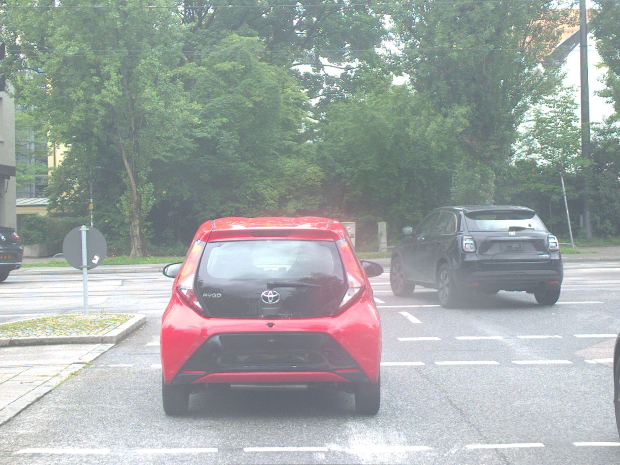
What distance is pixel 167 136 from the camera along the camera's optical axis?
4939cm

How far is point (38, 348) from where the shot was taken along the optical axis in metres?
14.9

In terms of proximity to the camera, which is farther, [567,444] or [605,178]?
[605,178]

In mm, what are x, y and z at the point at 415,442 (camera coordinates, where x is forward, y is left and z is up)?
(8874, -704, -1391)

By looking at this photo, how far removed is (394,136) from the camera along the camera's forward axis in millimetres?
50039

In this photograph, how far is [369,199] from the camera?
168 ft

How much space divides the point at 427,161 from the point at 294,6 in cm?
1530

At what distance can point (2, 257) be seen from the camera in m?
28.7

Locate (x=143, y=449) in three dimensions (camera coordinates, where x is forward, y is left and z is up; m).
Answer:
(8.52, 1.07, -1.38)

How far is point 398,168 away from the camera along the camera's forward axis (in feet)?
163

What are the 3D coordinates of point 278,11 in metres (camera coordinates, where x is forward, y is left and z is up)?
(62.01, 1.48, 10.26)

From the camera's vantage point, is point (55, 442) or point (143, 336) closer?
point (55, 442)

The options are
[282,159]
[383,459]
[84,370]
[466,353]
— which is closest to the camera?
[383,459]

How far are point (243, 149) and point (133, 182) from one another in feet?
14.7

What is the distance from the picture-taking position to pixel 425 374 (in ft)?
40.5

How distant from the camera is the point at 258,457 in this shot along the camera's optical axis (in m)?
8.27

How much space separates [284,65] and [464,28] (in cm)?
2303

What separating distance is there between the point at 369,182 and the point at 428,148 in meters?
2.90

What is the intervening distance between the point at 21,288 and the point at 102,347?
13.3 m

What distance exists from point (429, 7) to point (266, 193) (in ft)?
38.8

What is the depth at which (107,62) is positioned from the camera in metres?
43.3

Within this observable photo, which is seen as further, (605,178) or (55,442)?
(605,178)

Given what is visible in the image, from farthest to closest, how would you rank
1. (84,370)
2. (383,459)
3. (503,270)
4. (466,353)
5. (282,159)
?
(282,159), (503,270), (466,353), (84,370), (383,459)
